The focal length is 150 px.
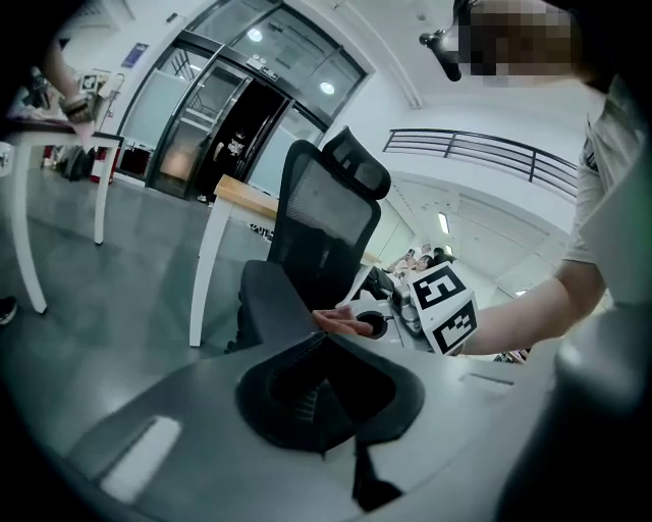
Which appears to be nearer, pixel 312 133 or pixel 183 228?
pixel 183 228

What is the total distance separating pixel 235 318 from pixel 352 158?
105.9cm

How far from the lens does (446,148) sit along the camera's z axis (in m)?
2.084

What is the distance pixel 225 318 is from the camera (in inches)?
31.81

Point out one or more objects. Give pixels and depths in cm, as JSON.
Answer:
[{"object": "white-legged desk", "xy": [213, 222], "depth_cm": 39.6}]

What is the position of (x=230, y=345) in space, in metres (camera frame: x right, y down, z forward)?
(-0.457, 0.416, 0.615)

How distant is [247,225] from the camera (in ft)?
8.466

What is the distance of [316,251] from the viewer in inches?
21.66

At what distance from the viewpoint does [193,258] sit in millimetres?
1069

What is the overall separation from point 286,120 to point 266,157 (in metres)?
0.819

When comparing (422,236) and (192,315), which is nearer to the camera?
(192,315)

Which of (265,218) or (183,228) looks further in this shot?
(183,228)

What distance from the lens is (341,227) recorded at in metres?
0.600

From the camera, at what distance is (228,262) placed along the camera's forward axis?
4.397 feet

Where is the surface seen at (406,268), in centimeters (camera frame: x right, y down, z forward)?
(89.1, 11.1, 158.4)

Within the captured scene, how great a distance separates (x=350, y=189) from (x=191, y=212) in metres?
2.318

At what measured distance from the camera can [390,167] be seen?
110.81 inches

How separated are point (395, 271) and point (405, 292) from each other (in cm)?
167.0
